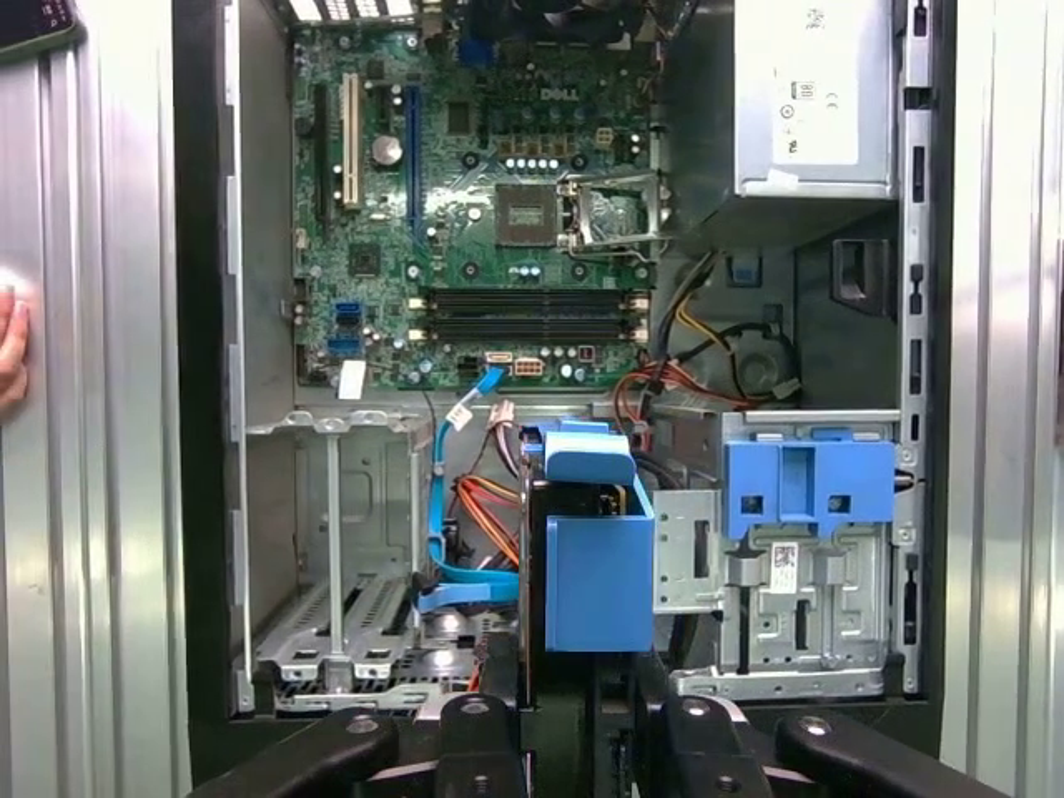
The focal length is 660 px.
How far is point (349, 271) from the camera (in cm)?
44.2
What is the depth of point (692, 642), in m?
0.336
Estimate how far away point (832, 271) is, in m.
0.322
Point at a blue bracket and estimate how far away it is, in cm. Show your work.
Location: (825, 481)
Edge pixels: (727, 486), (893, 483)
Span in pixels = sqrt((893 - 727)**2 + (486 - 483)**2) = 166 px
Actual span ~ 8.1 cm
Depth = focal length * actual span / span in pixels = 660 * 8.1 / 166 = 32.2 cm
